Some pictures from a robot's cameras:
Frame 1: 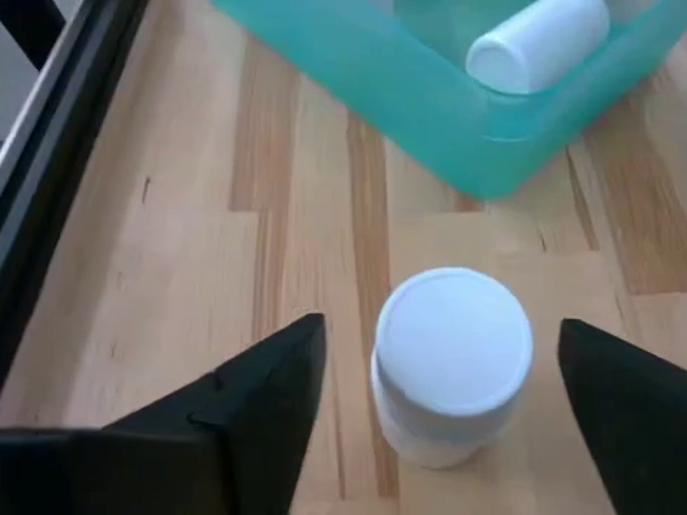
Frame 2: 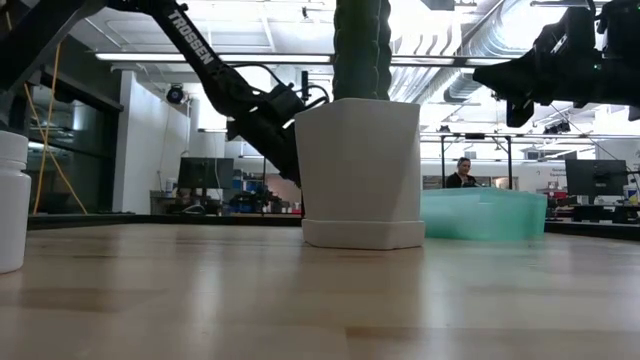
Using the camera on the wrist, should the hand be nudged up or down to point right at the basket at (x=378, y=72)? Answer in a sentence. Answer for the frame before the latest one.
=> That's a move up.
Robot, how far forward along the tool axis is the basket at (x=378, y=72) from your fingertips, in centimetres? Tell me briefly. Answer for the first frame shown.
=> Approx. 11.1 cm.
